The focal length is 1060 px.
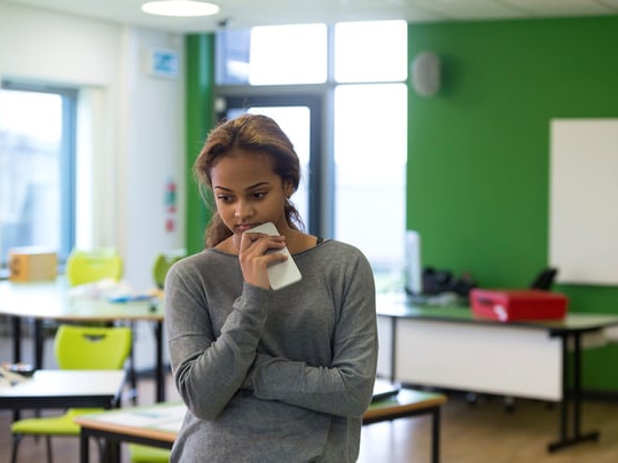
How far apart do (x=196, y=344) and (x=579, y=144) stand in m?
6.41

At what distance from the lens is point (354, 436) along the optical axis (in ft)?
6.33

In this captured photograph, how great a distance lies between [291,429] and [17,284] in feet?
18.9

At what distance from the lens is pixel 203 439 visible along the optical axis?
1.83 meters

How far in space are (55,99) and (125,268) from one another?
1427mm

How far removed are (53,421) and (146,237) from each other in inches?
161

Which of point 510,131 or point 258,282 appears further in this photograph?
point 510,131

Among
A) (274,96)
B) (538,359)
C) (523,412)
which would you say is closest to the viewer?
(538,359)

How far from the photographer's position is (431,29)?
8.21 metres

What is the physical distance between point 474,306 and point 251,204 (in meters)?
5.10

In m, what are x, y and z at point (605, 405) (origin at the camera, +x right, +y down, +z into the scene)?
(2.17, 1.27, 7.74)

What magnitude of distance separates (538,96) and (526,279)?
137cm

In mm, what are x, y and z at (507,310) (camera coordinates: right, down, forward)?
(1184, 469, 6336)

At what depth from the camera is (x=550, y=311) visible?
21.1 ft

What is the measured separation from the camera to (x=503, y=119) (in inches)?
316

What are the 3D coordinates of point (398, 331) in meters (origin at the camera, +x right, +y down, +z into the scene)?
(0.58, 0.65, 6.86)

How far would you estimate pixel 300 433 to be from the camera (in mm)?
1834

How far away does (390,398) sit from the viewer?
11.9 feet

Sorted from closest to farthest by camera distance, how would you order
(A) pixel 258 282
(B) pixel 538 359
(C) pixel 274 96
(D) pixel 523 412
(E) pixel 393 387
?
(A) pixel 258 282 → (E) pixel 393 387 → (B) pixel 538 359 → (D) pixel 523 412 → (C) pixel 274 96

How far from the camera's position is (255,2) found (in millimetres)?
7170

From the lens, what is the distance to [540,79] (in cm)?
795

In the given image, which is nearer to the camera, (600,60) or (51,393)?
(51,393)

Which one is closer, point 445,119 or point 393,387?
point 393,387
